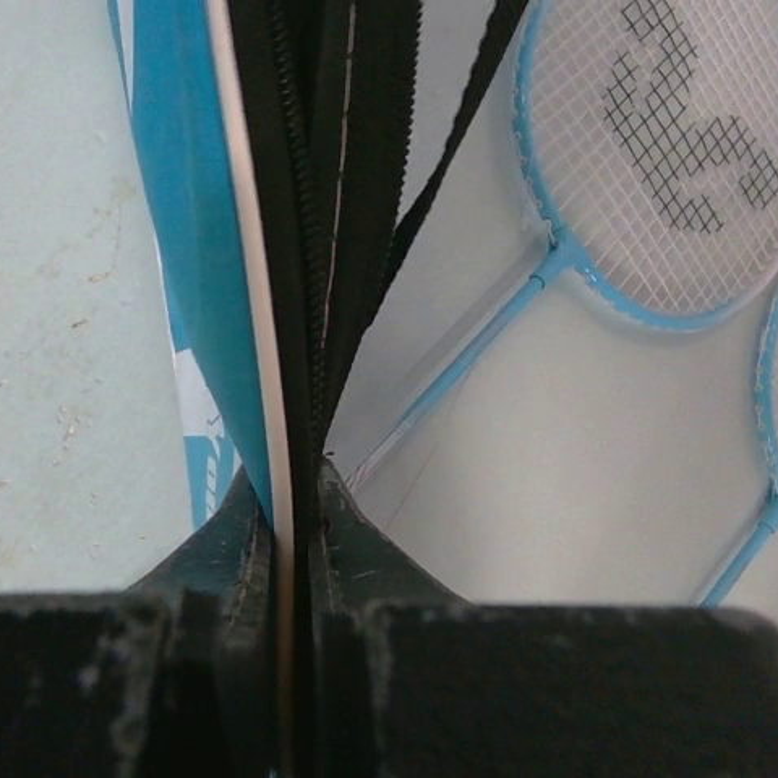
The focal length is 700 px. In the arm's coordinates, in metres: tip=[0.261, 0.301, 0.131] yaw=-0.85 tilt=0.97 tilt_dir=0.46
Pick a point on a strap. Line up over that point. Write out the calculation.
Strap: at (441, 154)
Where the gripper would land: (179, 450)
Gap right in the image: about 0.116 m
Gap up in the image: about 0.127 m
Image right, in the arm's axes = (cos(yaw), sin(yaw)) = (cos(-0.85), sin(-0.85)) = (0.660, -0.751)
Image up, in the arm's axes = (-sin(yaw), cos(yaw)) = (0.751, 0.660)
Move = gap right * image right + gap up * image up = 0.116 * (0.660, -0.751) + 0.127 * (0.751, 0.660) = (0.172, -0.003) m
New position = tip + move = (0.261, 0.301) + (0.172, -0.003) = (0.433, 0.298) m
Distance to move = sqrt(0.172^2 + (-0.003)^2) = 0.172 m
Lined up already (within 0.02 m)? 0.172 >= 0.02, so no
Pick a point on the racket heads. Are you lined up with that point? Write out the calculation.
Racket heads: at (673, 146)
Where the gripper would land: (179, 450)
Gap right in the image: about 0.255 m
Gap up in the image: about 0.149 m
Image right, in the arm's axes = (cos(yaw), sin(yaw)) = (cos(-0.85), sin(-0.85)) = (0.660, -0.751)
Image up, in the arm's axes = (-sin(yaw), cos(yaw)) = (0.751, 0.660)
Move = gap right * image right + gap up * image up = 0.255 * (0.660, -0.751) + 0.149 * (0.751, 0.660) = (0.280, -0.093) m
New position = tip + move = (0.261, 0.301) + (0.280, -0.093) = (0.541, 0.208) m
Distance to move = sqrt(0.280^2 + (-0.093)^2) = 0.295 m
Lined up (within 0.02 m)? 0.295 >= 0.02, so no
